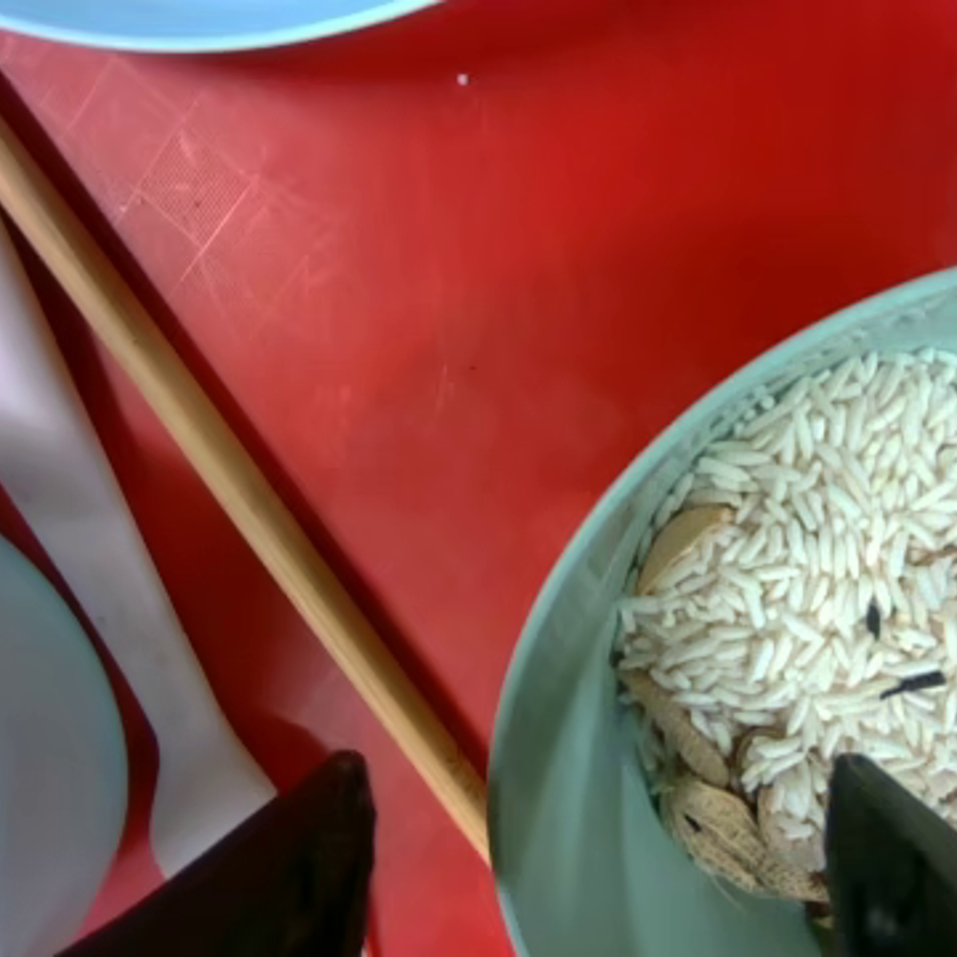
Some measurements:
Query: alignment move for the thin wooden chopstick? [cm]
Result: Left: 7.9 centimetres, up: 5.6 centimetres
Query: What's the along-axis gap between the gripper tips and the thin wooden chopstick? [cm]
Result: 5.2 centimetres
